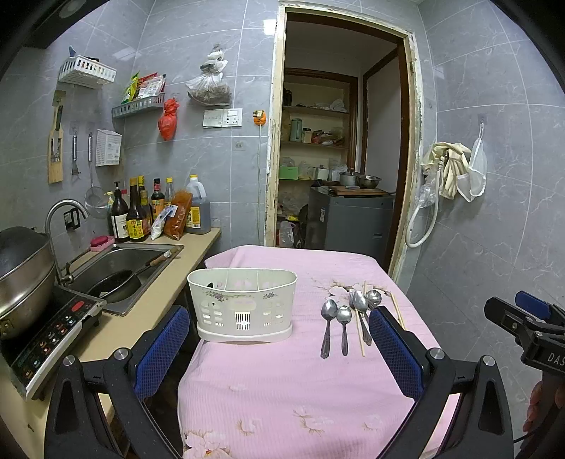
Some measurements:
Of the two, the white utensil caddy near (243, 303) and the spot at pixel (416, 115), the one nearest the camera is the white utensil caddy near (243, 303).
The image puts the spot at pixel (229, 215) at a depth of 97.4 centimeters.
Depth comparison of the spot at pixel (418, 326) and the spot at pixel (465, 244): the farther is the spot at pixel (465, 244).
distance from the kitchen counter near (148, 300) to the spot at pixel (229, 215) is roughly 59.7 centimeters
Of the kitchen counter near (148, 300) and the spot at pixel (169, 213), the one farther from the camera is the spot at pixel (169, 213).
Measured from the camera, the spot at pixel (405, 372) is 6.6 centimeters away.
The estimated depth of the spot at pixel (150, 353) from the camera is 6.7 centimeters.
